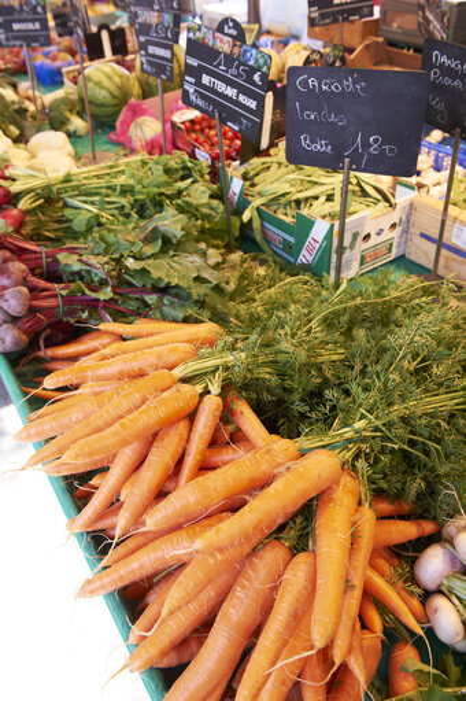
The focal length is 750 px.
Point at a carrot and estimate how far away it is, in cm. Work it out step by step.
Location: (332, 554)
Edge pixels: (321, 646), (343, 472)
Size in pixels = √((343 - 321)² + (646 - 472)²) = 175 px
Physical size ≈ 17.9 cm
Distance from the camera = focal length · physical size / size in pixels = 750 · 17.9 / 175 = 76.7 cm
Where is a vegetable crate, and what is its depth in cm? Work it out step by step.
Location: (325, 235)
Edge pixels: (243, 229), (406, 239)
Size in pixels = √((406 - 243)² + (239 - 229)²) = 163 px
Physical size ≈ 27.5 cm
Distance from the camera = focal length · physical size / size in pixels = 750 · 27.5 / 163 = 126.5 cm
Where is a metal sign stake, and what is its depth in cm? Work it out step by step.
Location: (446, 202)
Edge pixels: (433, 279), (458, 126)
Size in pixels = √((458 - 433)² + (279 - 126)²) = 155 px
Physical size ≈ 21.8 cm
Distance from the camera = focal length · physical size / size in pixels = 750 · 21.8 / 155 = 105.5 cm
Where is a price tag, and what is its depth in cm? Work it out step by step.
Location: (355, 118)
Edge pixels: (287, 114), (422, 122)
Size in pixels = √((422 - 287)² + (122 - 114)²) = 135 px
Physical size ≈ 17.4 cm
Distance from the camera = focal length · physical size / size in pixels = 750 · 17.4 / 135 = 96.7 cm
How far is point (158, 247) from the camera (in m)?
1.140
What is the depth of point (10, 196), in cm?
127.9
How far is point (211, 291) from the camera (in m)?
1.113
